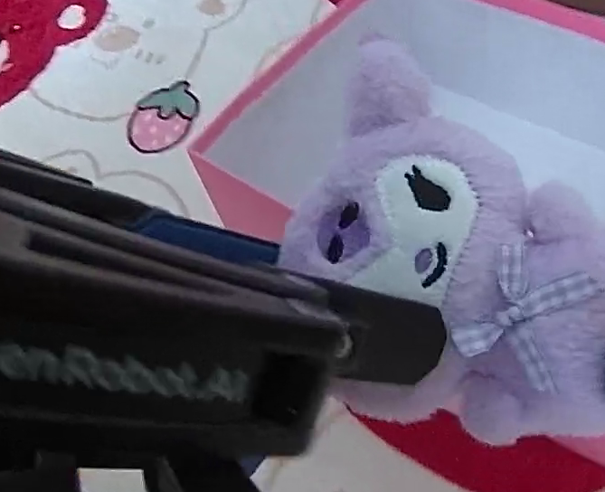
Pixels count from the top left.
At what distance from the camera does the spot at pixel 559,281 appear? (Unit: cm) 13.5 cm
Estimate the distance from the camera to the spot at pixel 357,280. (Unit: cm) 15.5 cm
Depth to the spot at pixel 458,221, please. (Unit: cm) 15.1 cm
Checking: how far is the spot at pixel 282,192 from my camera right now? (Unit: cm) 44.7 cm
Hey, which is nearer the camera, the spot at pixel 326,41 or the spot at pixel 483,482? The spot at pixel 483,482
how about the spot at pixel 105,490, is it farther than 16 cm from the camera Yes
Checking: how far is the spot at pixel 458,221 from the spot at pixel 357,280? (Unit: cm) 2.7 cm
